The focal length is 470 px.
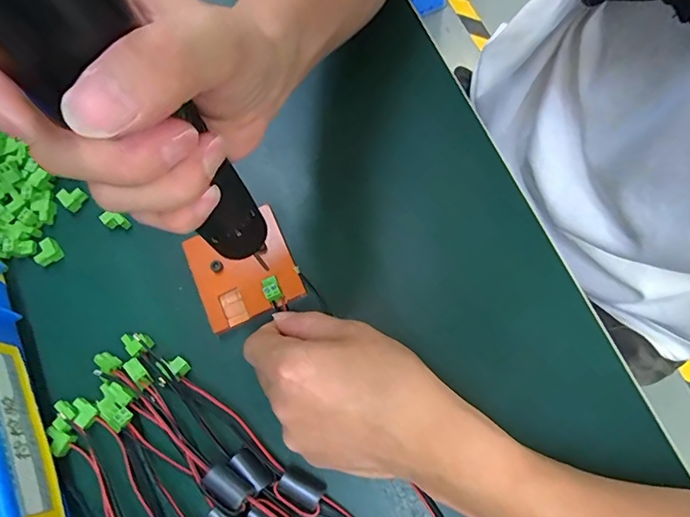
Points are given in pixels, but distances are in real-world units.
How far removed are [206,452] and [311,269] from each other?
0.479 ft

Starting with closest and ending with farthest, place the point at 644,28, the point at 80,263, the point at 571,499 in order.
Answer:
the point at 571,499, the point at 644,28, the point at 80,263

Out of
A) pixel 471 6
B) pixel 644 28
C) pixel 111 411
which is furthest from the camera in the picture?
pixel 471 6

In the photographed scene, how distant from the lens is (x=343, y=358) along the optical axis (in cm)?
24.8

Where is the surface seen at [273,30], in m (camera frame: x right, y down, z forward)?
(-0.033, -0.104, 0.230)

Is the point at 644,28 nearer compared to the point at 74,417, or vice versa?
the point at 644,28

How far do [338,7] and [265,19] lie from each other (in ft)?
0.290

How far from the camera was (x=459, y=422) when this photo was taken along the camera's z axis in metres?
0.227

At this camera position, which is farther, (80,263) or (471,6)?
(471,6)

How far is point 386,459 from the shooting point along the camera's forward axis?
0.237 metres

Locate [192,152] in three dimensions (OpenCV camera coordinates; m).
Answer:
(-0.058, -0.039, 0.182)

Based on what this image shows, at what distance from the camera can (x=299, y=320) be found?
295 millimetres

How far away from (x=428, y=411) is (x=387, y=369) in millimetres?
30

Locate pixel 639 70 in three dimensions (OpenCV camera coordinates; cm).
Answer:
(16.4, -10.3, 27.6)

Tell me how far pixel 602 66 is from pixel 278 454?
322 millimetres

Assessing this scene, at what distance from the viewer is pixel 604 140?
300mm

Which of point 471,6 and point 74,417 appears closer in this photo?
point 74,417

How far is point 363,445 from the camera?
0.784ft

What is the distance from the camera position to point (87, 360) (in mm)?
335

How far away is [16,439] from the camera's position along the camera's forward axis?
0.937ft

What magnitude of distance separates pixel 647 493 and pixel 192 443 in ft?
0.865

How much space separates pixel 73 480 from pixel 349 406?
219 millimetres

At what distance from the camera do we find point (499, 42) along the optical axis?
1.644ft
